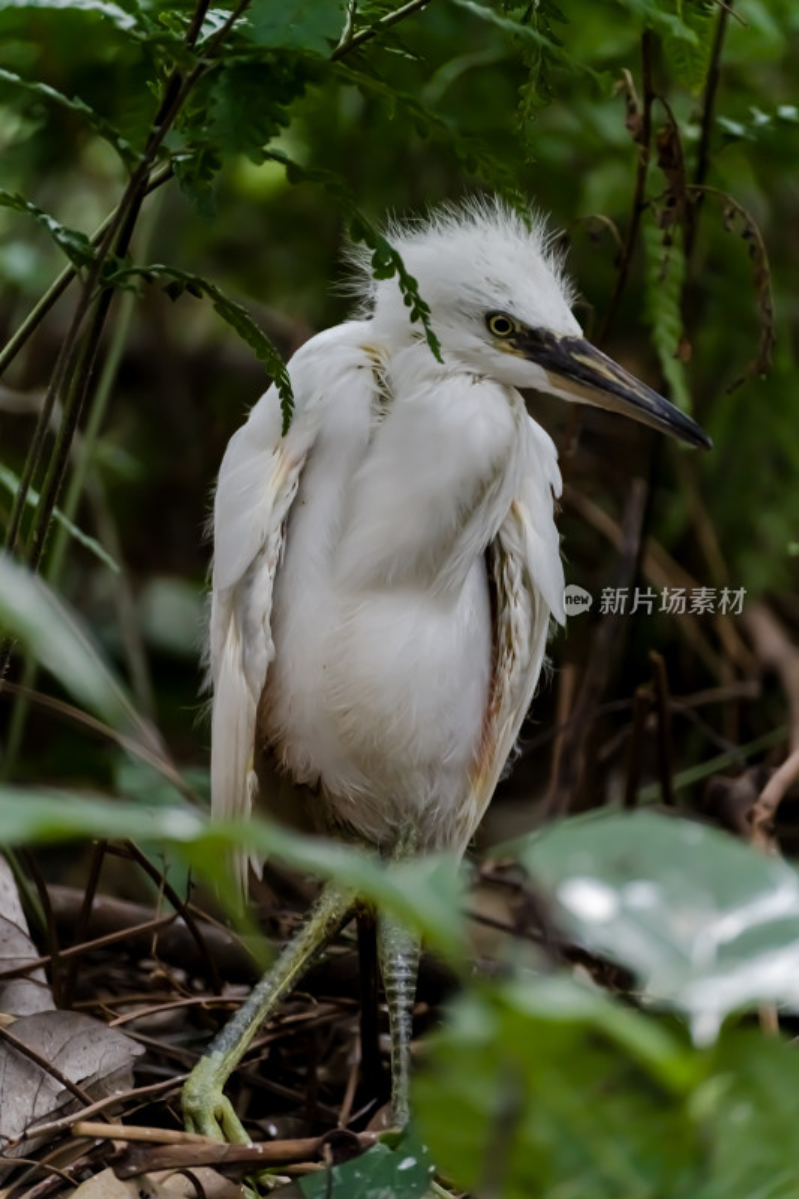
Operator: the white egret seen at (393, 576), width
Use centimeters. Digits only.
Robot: 13.0
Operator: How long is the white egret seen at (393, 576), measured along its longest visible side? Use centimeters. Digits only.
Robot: 36.0
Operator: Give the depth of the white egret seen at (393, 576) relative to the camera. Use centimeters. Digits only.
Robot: 85.2
